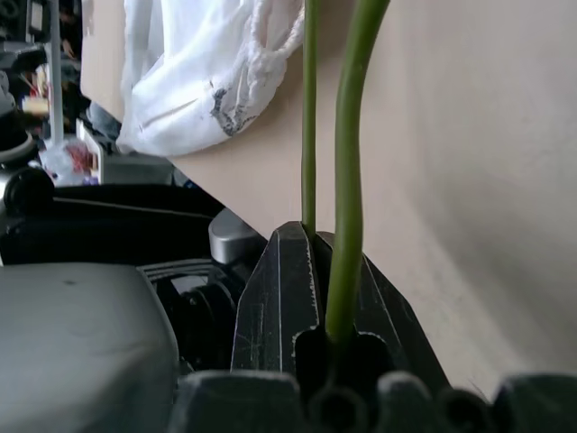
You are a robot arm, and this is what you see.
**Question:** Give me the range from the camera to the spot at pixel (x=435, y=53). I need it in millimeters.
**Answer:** ~116mm

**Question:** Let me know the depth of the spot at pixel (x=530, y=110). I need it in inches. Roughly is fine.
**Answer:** ~4in

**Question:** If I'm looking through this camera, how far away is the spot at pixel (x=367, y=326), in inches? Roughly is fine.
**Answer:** ~2in

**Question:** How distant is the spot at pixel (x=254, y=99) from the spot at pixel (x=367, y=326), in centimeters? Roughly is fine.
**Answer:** ~15cm

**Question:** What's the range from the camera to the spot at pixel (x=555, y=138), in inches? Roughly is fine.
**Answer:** ~4in

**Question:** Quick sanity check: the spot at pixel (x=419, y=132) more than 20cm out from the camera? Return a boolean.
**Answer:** False

